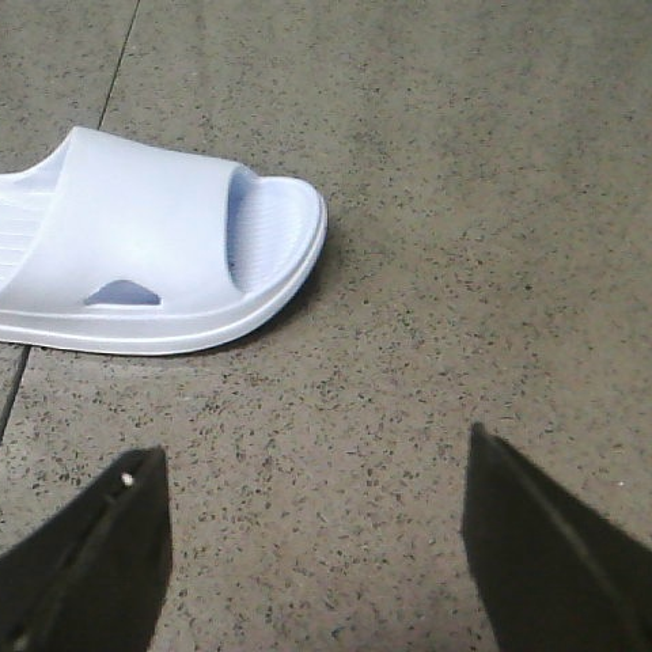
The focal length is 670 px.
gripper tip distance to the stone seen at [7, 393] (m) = 0.217
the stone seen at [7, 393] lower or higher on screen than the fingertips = higher
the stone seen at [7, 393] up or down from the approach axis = down
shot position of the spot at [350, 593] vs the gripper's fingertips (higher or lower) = lower
